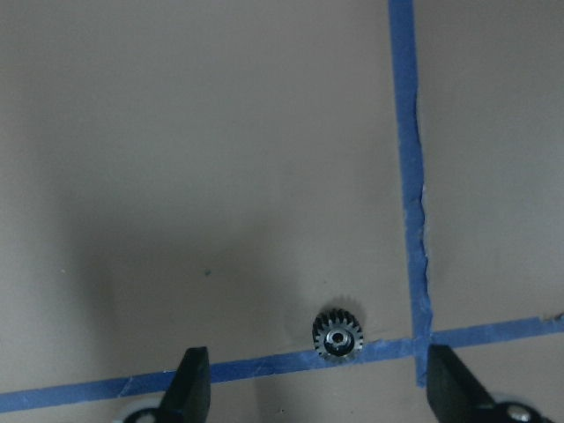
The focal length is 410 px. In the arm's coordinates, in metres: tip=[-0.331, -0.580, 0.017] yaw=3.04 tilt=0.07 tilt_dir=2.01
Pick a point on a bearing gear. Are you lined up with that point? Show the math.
Bearing gear: pixel (337, 333)
Where the gripper would land: (311, 336)
Error right in the picture ≈ 0.011 m
Error up in the picture ≈ 0.000 m
Picture right, in the arm's axes = (cos(yaw), sin(yaw)) = (cos(3.04), sin(3.04)) = (-0.995, 0.101)
Picture up, in the arm's axes = (-sin(yaw), cos(yaw)) = (-0.101, -0.995)
Move = error right × picture right + error up × picture up = 0.011 × (-0.995, 0.101) + 0.000 × (-0.101, -0.995) = (-0.011, 0.001) m
New position = tip + move = (-0.331, -0.580) + (-0.011, 0.001) = (-0.342, -0.579) m
Distance to move = √((-0.011)² + 0.001²) = 0.011 m
Lined up (within 0.02 m)? 0.011 < 0.02, so yes
